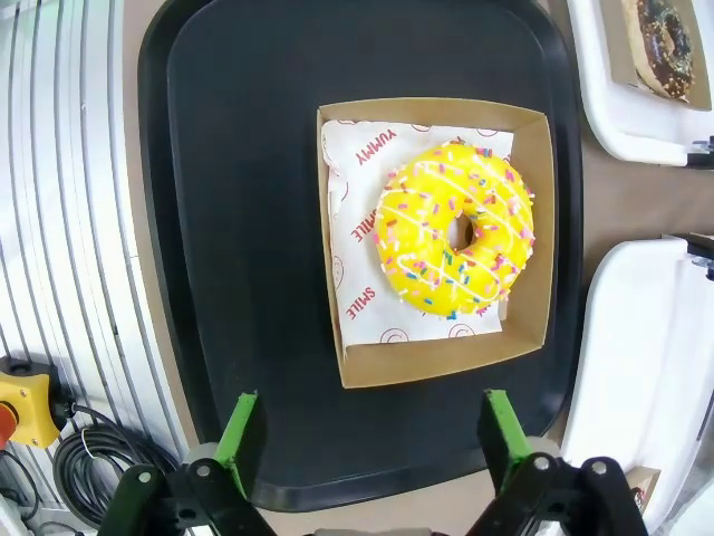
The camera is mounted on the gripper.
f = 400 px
The distance of the spot at pixel x=131, y=316 from the flat black square tray located at x=240, y=213 is about 8.5 inches.
The estimated depth of the flat black square tray located at x=240, y=213 from the camera is 8.3 inches.
A straight line from the spot at pixel x=335, y=405 to the spot at pixel x=575, y=42 would be 11.7 inches long.
The depth at the spot at pixel x=163, y=476 is 3.4 inches.
Relative to the camera, the spot at pixel x=335, y=405 sits at a depth of 9.8 inches.
The camera sees the spot at pixel x=575, y=42 at a depth of 8.5 inches.
